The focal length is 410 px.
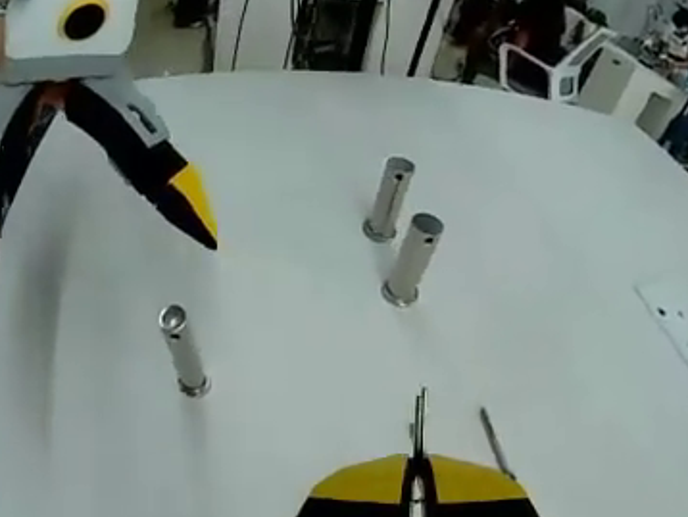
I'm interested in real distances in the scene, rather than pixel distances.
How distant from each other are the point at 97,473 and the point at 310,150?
32.1cm

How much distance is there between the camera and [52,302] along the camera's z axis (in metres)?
0.219

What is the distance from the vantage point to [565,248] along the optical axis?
1.146 ft

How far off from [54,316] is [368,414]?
0.208 meters

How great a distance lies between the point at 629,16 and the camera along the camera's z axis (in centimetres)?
370.3

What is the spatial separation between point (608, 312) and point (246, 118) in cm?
40.3

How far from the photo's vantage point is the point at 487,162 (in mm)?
432

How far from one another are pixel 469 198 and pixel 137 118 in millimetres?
294

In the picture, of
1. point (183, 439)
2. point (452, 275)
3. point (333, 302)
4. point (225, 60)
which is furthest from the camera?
point (225, 60)

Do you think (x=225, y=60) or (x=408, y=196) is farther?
(x=225, y=60)

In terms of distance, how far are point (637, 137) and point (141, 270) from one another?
0.957 m

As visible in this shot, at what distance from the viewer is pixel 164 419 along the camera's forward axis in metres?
0.187

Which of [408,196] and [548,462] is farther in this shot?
[408,196]

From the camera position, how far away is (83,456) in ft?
0.530

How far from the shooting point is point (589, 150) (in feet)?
1.799

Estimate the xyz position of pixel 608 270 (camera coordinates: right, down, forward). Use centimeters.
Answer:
(25.9, 0.9, 34.1)

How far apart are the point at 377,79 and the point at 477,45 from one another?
1841 millimetres

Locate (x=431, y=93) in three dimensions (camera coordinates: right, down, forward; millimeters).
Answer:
(122, -243, 550)

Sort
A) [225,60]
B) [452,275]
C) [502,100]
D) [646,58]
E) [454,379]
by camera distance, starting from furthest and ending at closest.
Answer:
[646,58]
[225,60]
[502,100]
[452,275]
[454,379]

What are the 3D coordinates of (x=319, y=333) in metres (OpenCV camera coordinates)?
(-0.015, 0.045, 0.243)

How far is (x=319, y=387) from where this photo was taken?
21.8 cm

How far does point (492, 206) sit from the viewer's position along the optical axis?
372 mm

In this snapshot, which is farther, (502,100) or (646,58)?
(646,58)
